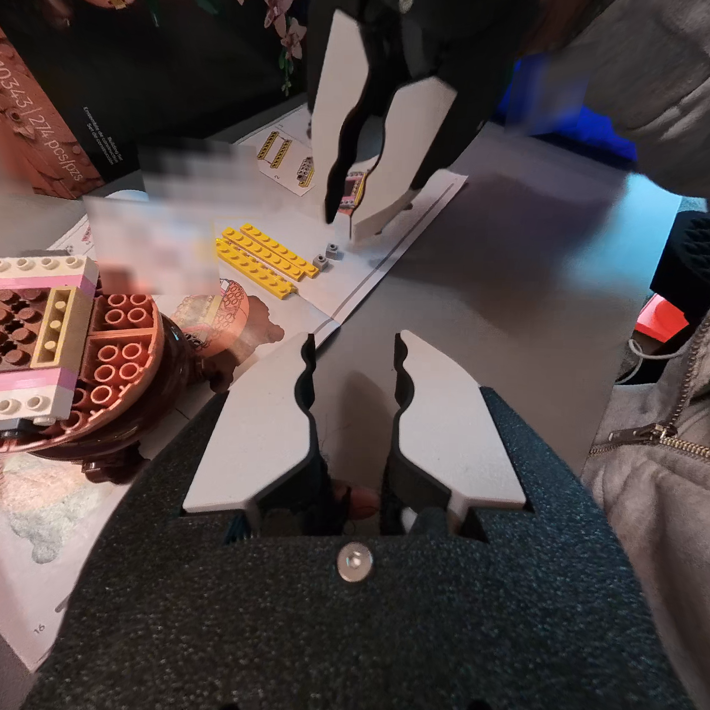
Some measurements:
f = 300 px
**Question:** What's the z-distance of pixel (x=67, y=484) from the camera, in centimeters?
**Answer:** Estimated at 13.9 centimeters.

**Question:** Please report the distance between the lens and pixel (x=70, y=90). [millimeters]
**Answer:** 174 millimeters from the camera.

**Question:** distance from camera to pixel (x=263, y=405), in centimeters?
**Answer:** I'd say 8.7 centimeters.

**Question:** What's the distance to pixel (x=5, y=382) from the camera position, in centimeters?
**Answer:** 9.6 centimeters or so.

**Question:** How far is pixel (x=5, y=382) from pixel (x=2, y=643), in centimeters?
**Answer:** Just about 10.7 centimeters.

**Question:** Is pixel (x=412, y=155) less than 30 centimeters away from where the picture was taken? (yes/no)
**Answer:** yes

